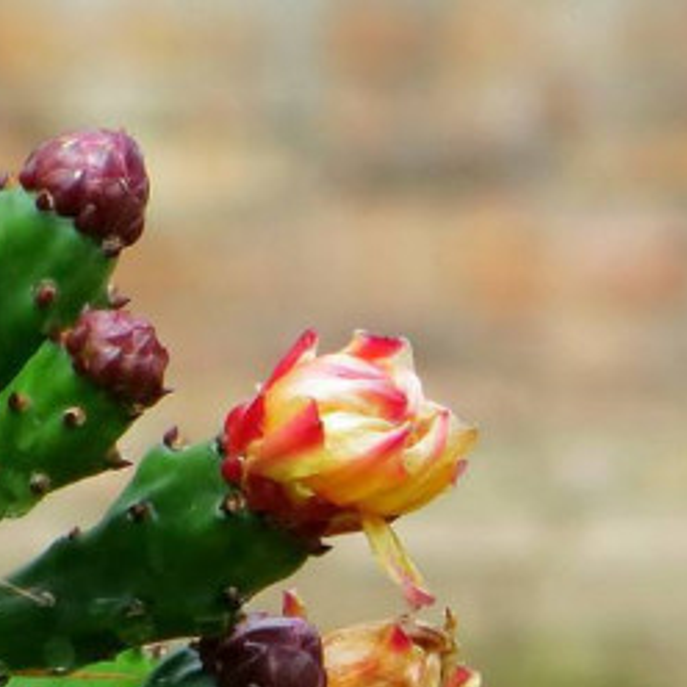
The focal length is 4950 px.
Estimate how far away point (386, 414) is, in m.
0.60
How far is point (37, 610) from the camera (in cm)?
61.9
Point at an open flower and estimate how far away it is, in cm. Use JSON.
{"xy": [347, 447], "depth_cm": 59.3}
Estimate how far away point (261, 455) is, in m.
0.60
